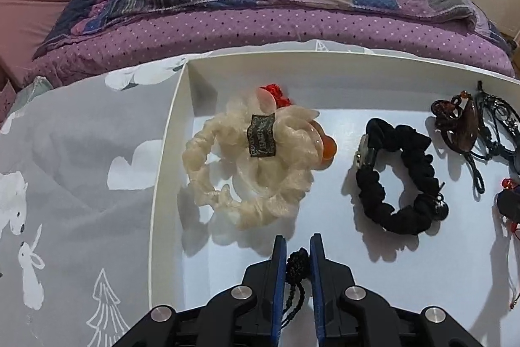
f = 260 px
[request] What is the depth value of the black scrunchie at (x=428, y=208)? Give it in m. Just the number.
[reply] 0.14
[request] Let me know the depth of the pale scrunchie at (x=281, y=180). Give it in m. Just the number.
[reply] 0.13
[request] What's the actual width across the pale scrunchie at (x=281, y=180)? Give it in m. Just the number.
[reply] 0.06
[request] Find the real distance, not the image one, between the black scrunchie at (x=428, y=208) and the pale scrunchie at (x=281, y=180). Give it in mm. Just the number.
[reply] 86
